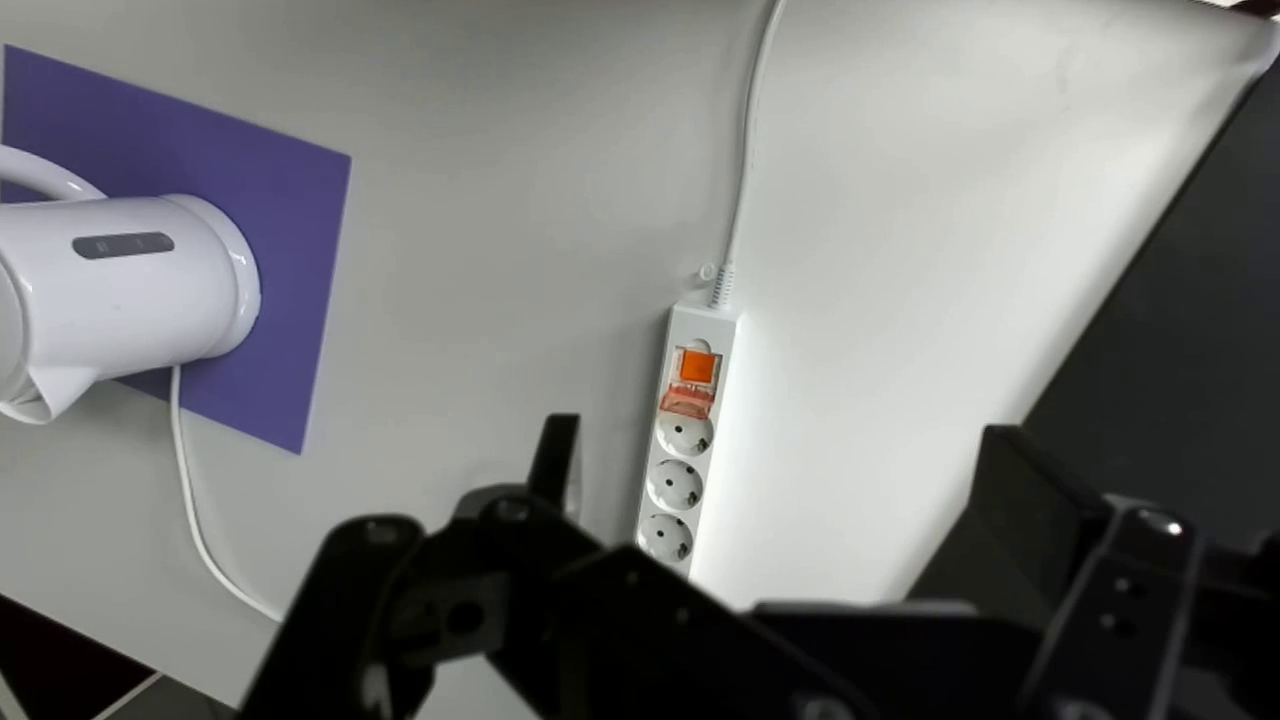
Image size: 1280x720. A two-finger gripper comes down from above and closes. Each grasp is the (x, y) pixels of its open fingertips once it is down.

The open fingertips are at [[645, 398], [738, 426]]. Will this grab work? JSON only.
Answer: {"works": true}

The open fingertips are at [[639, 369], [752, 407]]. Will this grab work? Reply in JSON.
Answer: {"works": true}

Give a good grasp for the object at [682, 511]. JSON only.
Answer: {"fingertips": [[650, 381], [740, 401]]}

